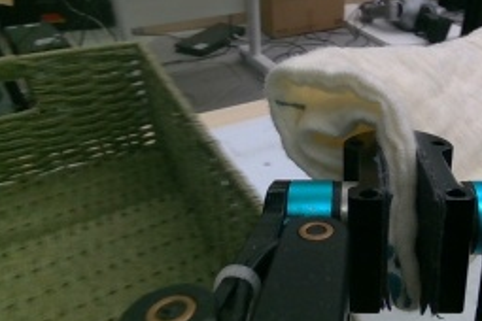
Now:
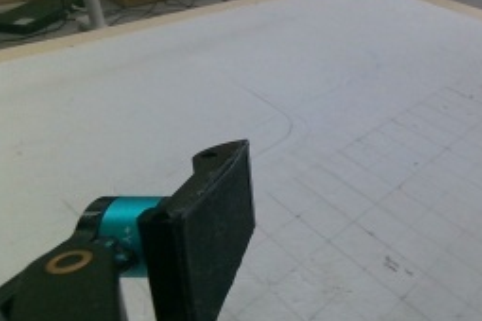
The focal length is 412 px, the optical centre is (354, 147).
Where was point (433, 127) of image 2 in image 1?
out of view
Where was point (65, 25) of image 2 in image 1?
[229, 51]
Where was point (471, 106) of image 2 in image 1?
out of view
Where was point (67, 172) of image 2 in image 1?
hidden
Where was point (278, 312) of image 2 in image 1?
out of view
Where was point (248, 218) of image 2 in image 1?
on the gripper
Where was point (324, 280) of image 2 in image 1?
out of view
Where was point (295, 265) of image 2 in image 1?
out of view
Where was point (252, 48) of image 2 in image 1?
hidden
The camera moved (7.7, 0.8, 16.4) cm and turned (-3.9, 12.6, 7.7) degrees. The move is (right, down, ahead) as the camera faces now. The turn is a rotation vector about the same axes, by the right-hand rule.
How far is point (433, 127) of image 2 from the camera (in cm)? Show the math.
Match in image 1: out of view, so can't triangulate
Depth by eye ≈ 31.0 cm
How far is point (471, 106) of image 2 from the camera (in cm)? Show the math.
Match in image 1: out of view, so can't triangulate
Depth by eye ≈ 34.1 cm
